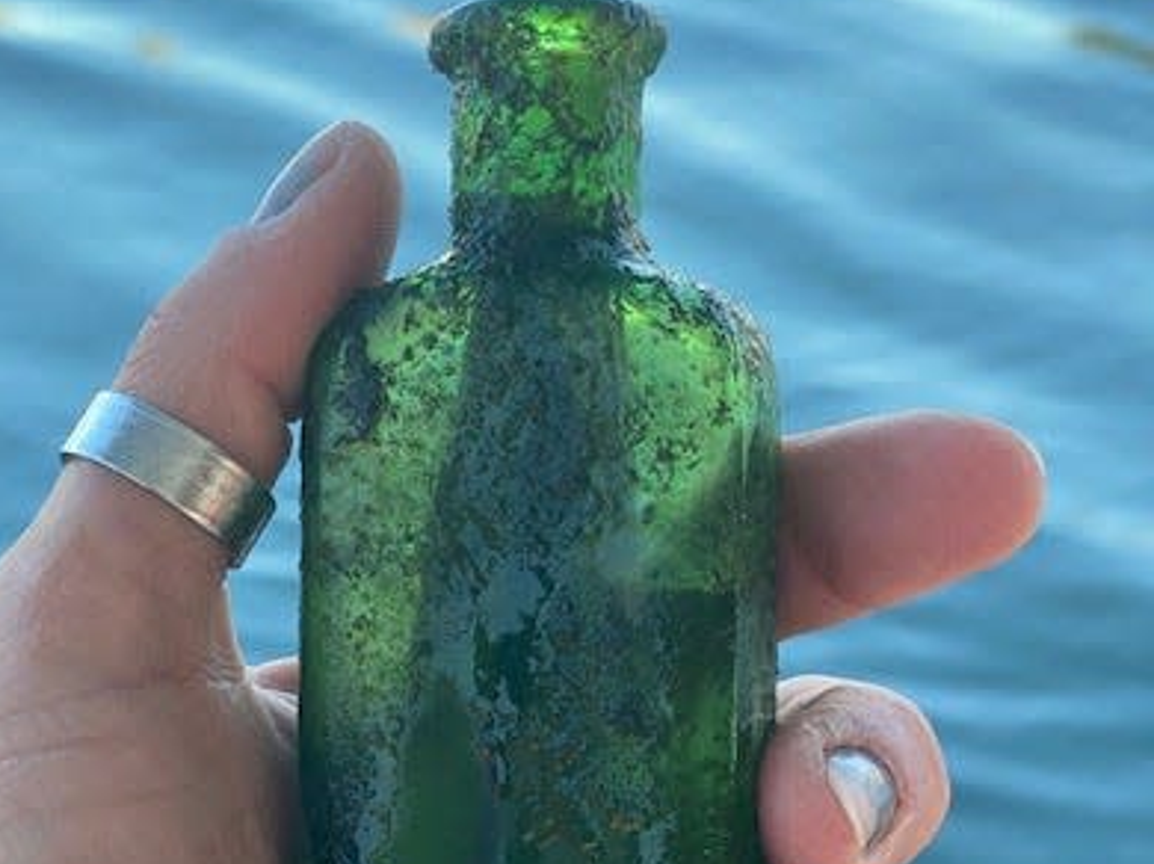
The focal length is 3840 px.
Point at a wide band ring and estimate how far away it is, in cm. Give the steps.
Pixel: (173, 468)
Opposite edges: (87, 409), (264, 525)
Size in pixels = sqrt((264 - 87)^2 + (525 - 409)^2) = 212 px
True size: about 2.3 cm
Depth = focal length * true size / size in pixels = 3840 * 2.3 / 212 = 41.7 cm
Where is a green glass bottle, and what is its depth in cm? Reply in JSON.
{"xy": [534, 705], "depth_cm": 38.7}
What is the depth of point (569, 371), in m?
0.39
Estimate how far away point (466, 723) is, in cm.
38.9
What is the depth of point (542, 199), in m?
0.39
